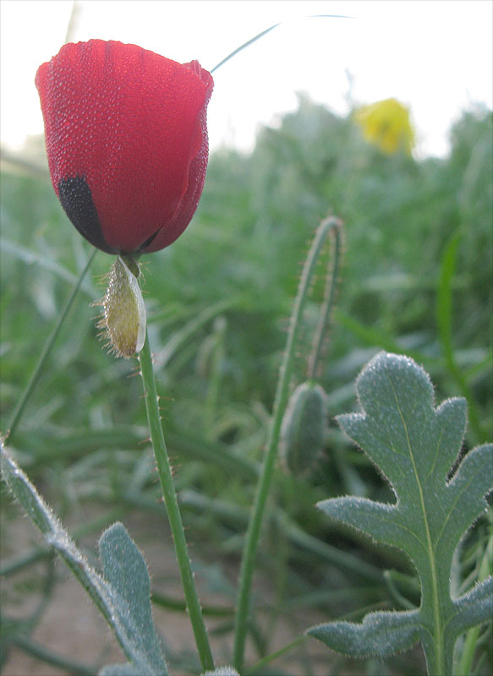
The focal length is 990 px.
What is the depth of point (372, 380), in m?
0.179
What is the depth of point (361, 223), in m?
0.498
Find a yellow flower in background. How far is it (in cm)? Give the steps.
Position in the image: (386, 126)
Edge pixels: (361, 107), (413, 145)
Size in pixels = √((413 − 361)² + (145 − 107)²) = 64 px
True size ≈ 4.0 cm
Depth = focal length × true size / size in pixels = 990 × 4.0 / 64 = 61.9 cm
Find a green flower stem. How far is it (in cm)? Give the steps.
Position in the image: (274, 444)
Edge pixels: (237, 670), (325, 220)
Size in pixels = √((325 − 237)² + (670 − 220)²) = 459 px
True size ≈ 9.5 cm
Depth = focal length × true size / size in pixels = 990 × 9.5 / 459 = 20.5 cm
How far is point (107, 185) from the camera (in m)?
0.162
